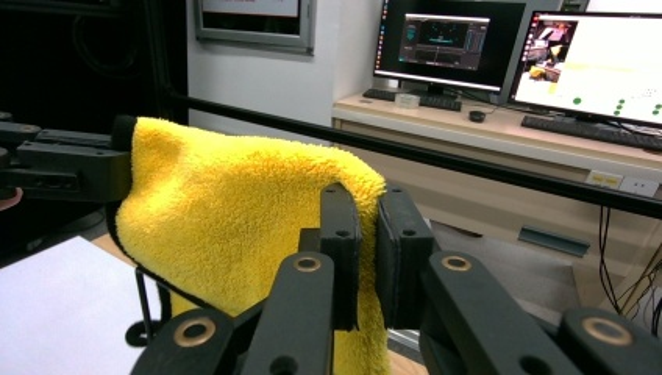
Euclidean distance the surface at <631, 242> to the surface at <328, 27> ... 129.5 cm
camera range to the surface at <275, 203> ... 14.5 cm
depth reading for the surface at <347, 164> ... 12.4 cm
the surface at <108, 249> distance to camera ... 64.8 cm
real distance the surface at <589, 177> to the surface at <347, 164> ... 126.6 cm
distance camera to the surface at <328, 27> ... 131.1 cm
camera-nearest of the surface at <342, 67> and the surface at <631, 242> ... the surface at <631, 242>
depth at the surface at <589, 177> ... 108.1 cm
